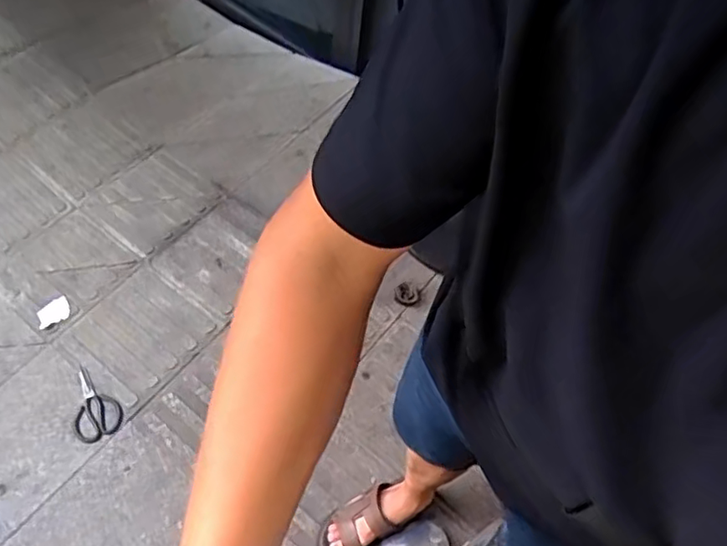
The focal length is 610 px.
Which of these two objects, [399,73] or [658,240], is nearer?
[658,240]

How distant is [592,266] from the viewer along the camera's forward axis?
9.94 inches

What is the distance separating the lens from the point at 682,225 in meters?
0.222

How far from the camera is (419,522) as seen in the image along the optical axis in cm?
122.8

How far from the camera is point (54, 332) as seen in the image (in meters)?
1.427

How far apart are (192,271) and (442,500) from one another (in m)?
0.817

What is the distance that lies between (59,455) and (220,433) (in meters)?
1.138

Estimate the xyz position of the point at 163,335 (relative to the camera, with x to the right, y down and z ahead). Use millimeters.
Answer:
(-470, 147, 1429)

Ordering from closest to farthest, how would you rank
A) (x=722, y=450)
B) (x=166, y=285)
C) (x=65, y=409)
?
(x=722, y=450) → (x=65, y=409) → (x=166, y=285)

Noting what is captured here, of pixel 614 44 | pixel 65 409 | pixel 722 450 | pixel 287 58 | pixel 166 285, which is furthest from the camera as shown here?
pixel 287 58

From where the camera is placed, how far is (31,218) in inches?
63.32

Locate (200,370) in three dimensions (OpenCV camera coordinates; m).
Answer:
(-0.372, 0.222, 1.384)

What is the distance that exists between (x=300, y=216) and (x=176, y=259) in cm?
130.0

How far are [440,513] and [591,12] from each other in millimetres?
1220

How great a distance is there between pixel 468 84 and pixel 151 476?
4.055ft

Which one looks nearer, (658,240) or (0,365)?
(658,240)

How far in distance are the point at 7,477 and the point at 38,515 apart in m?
0.111

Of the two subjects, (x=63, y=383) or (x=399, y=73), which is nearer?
(x=399, y=73)

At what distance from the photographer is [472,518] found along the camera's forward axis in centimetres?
127.2

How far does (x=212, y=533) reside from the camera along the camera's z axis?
311mm

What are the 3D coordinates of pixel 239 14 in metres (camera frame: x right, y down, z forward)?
(-0.464, -0.966, 2.274)

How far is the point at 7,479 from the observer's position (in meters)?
1.258

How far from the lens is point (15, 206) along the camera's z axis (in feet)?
5.345
